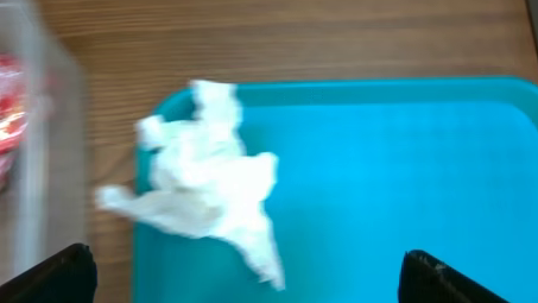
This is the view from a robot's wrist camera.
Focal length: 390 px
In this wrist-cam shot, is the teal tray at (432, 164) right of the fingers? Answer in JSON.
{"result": true}
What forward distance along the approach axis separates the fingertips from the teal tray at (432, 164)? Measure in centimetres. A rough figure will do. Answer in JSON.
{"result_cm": 17}
